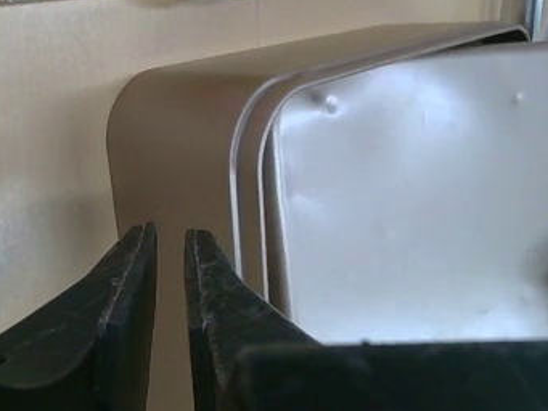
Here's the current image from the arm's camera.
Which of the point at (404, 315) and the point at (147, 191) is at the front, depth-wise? point at (147, 191)
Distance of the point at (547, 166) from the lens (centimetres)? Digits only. 26.4
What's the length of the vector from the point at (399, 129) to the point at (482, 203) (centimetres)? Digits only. 5.3
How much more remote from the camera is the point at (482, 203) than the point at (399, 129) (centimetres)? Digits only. 3.3
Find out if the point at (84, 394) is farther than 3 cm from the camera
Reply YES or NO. YES
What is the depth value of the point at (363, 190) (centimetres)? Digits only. 19.4
